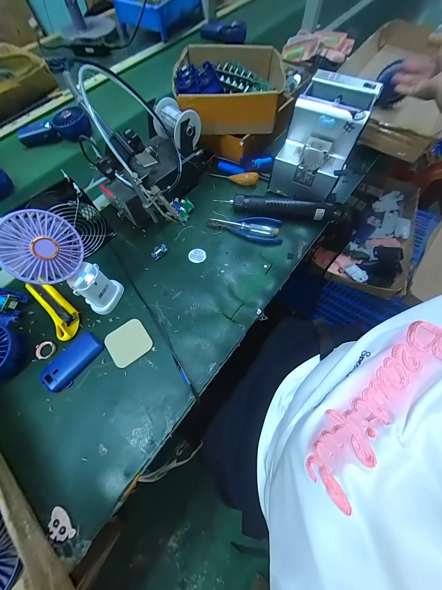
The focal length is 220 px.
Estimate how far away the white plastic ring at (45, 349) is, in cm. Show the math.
Edge pixels: (35, 349), (56, 349)
Real span across the line of sight ≈ 3.5 cm
Apparent span = 56 − 35 = 21 px
Distance from the camera = focal length × real span / apparent span = 220 × 3.5 / 21 = 36.7 cm
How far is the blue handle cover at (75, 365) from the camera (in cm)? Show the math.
Edge pixels: (45, 388), (98, 340)
Real span across the line of sight ≈ 11.3 cm
Apparent span = √((98 − 45)² + (388 − 340)²) = 72 px
Distance from the camera = focal length × real span / apparent span = 220 × 11.3 / 72 = 34.5 cm
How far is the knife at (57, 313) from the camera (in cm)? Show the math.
Edge pixels: (31, 284), (67, 341)
Real span across the line of sight ≈ 11.7 cm
Apparent span = √((67 − 31)² + (341 − 284)²) = 67 px
Distance from the camera = focal length × real span / apparent span = 220 × 11.7 / 67 = 38.4 cm
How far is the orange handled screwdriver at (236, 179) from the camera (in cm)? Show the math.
Edge pixels: (209, 176), (258, 174)
Real span across the line of sight ≈ 11.3 cm
Apparent span = √((258 − 209)² + (176 − 174)²) = 49 px
Distance from the camera = focal length × real span / apparent span = 220 × 11.3 / 49 = 50.7 cm
